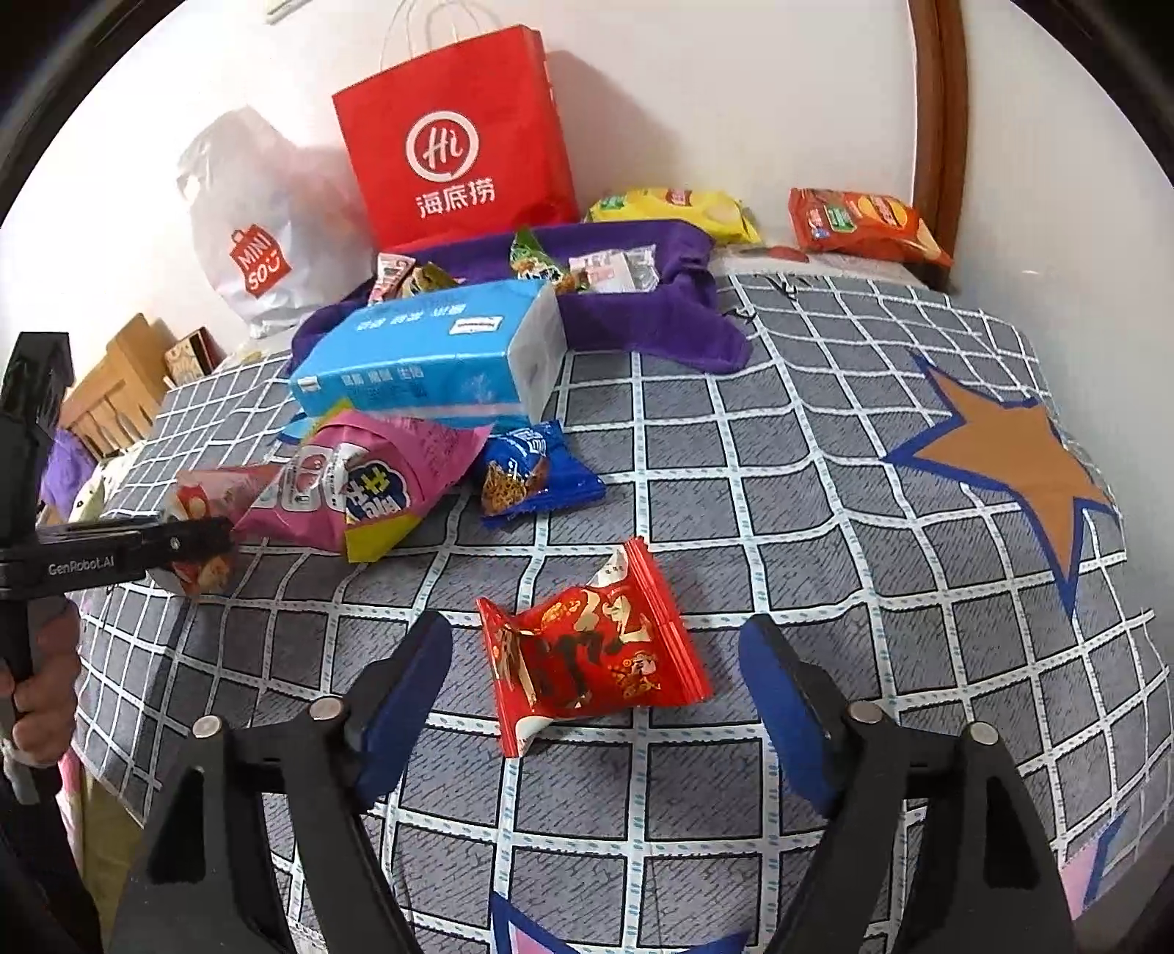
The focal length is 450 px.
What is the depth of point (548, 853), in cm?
10.9
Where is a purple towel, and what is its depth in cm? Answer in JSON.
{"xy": [646, 315], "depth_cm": 25.5}
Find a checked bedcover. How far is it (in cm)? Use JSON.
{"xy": [806, 470], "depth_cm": 18.9}
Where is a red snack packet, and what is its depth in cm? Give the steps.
Position in the image: (588, 654)
Opposite edges: (492, 671), (679, 615)
Apparent span = √((679 - 492)² + (671 - 615)²) = 195 px
Actual span ≈ 6.1 cm
Depth = focal length × actual span / apparent span = 450 × 6.1 / 195 = 14.1 cm
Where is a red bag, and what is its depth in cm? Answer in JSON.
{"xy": [455, 139], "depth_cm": 33.7}
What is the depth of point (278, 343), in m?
0.433
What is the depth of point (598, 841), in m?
0.111
